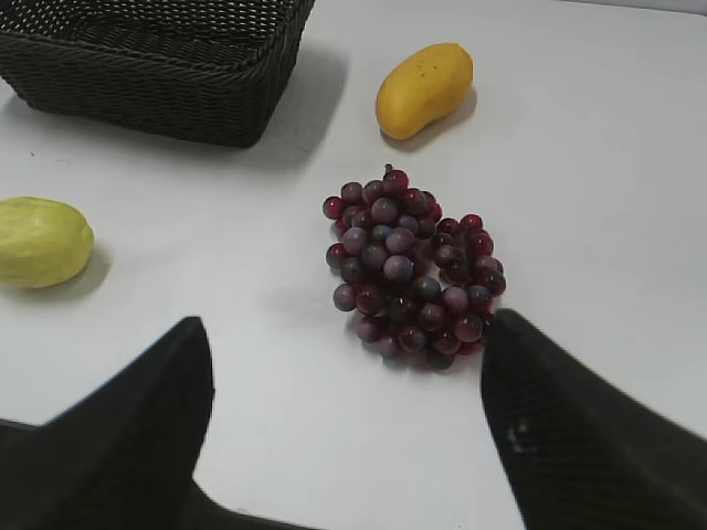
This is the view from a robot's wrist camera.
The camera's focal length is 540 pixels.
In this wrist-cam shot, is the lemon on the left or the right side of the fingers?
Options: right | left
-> left
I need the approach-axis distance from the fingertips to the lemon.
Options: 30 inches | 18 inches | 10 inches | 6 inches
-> 10 inches
